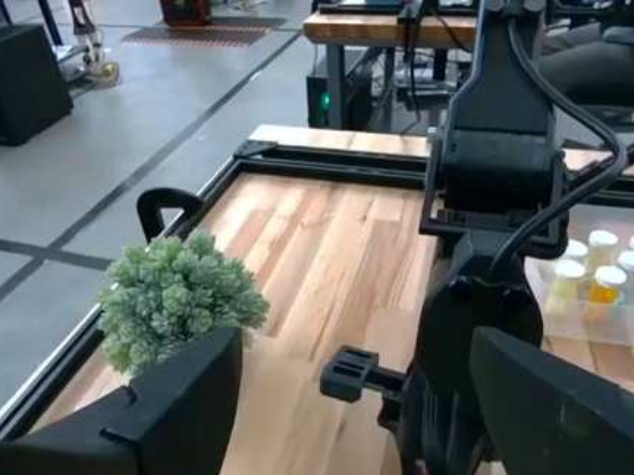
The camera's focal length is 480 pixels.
I need to move sideways to line up with the bottle at (570, 270), and the move is 23.4cm to the right.
Along where the gripper points, the separation between its tips and the round white cap at (608, 276) is 33.3cm.
The remaining forward travel before the fingers are even with the bottle at (570, 270) is 34.4cm.
